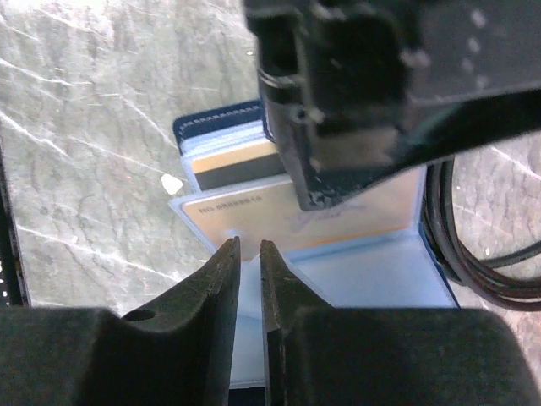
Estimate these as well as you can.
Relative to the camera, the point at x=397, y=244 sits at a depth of 16.5 centimetres.
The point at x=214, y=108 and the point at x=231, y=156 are 4.5 centimetres apart.
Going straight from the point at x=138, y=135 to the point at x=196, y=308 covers 10.9 centimetres.
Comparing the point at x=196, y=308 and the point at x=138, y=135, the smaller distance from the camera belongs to the point at x=196, y=308.
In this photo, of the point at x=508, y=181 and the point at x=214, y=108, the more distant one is the point at x=508, y=181.
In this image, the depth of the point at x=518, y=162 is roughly 19.7 centimetres.
